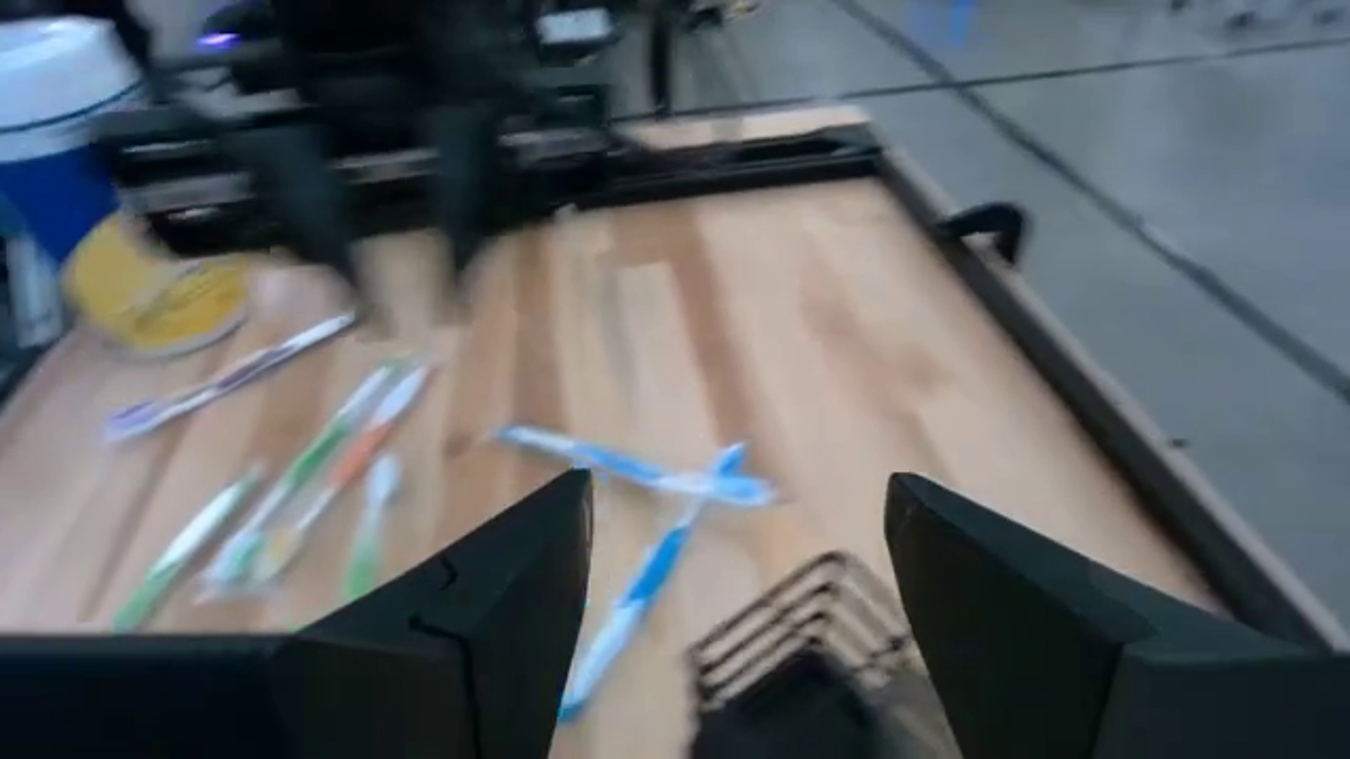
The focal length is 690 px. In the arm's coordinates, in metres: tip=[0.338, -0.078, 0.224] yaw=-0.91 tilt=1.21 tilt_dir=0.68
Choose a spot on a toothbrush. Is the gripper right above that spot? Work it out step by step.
Toothbrush: pixel (161, 576)
Where the gripper would land: below the image
Offset right in the image ≈ -0.304 m
Offset up in the image ≈ 0.137 m
Image right, in the arm's axes = (cos(yaw), sin(yaw)) = (cos(-0.91), sin(-0.91)) = (0.614, -0.790)
Image up, in the arm's axes = (-sin(yaw), cos(yaw)) = (0.790, 0.614)
Move = offset right × image right + offset up × image up = -0.304 × (0.614, -0.790) + 0.137 × (0.790, 0.614) = (-0.078, 0.324) m
New position = tip + move = (0.338, -0.078) + (-0.078, 0.324) = (0.260, 0.246) m
Length of the move = √((-0.078)² + 0.324²) = 0.333 m
Lined up (within 0.02 m)? 0.333 ≥ 0.02, so no
